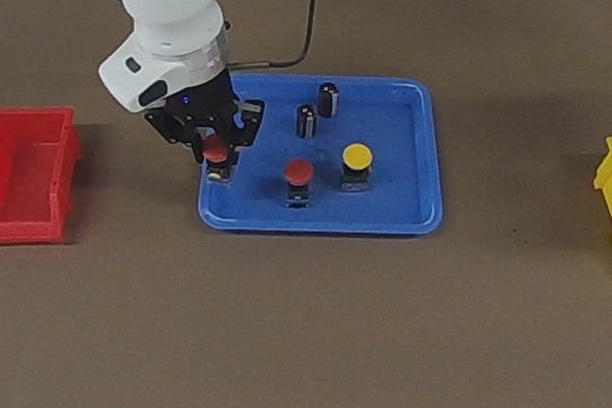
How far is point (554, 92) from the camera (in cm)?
110.6
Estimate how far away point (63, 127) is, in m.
0.985
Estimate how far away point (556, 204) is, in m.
0.994
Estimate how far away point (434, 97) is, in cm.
109.1
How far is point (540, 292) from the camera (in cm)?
92.0
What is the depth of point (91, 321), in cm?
88.7
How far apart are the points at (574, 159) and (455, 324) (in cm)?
31.9
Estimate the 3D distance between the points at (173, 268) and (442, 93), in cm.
49.1
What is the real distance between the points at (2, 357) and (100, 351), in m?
0.117
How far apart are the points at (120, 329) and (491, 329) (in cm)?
46.6
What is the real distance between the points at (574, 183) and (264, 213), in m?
0.449
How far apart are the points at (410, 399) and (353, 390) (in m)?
0.069
